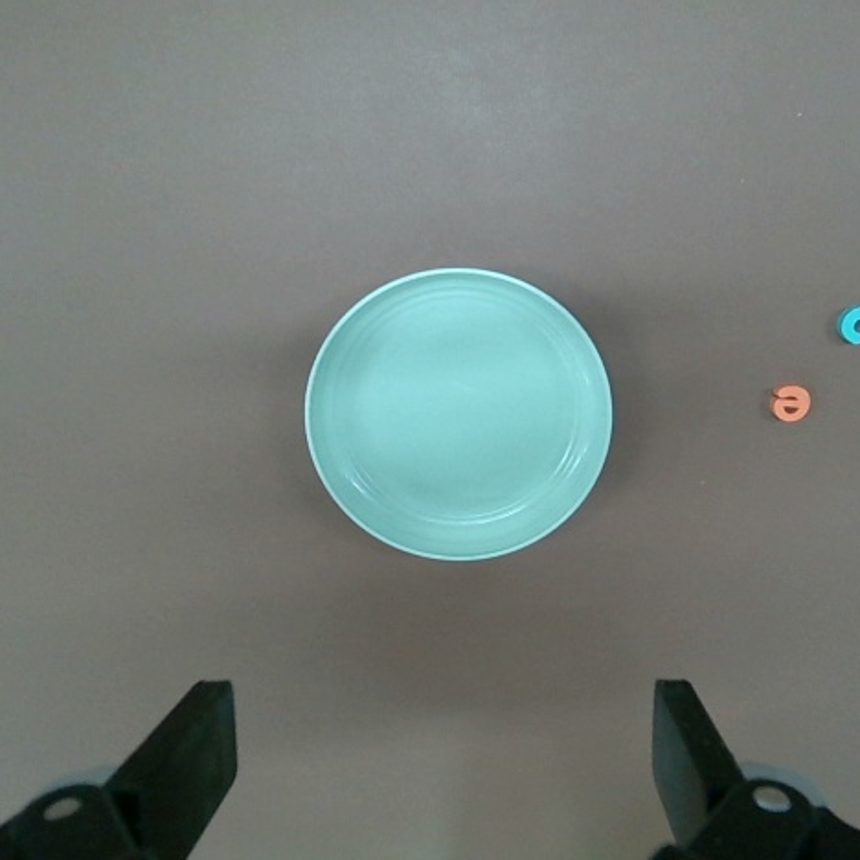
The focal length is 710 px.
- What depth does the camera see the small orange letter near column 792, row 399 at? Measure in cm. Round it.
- 48 cm
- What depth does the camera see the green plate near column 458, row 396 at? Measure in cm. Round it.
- 48 cm
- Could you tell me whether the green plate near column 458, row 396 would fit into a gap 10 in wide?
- yep
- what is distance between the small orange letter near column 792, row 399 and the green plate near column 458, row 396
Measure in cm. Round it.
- 23 cm
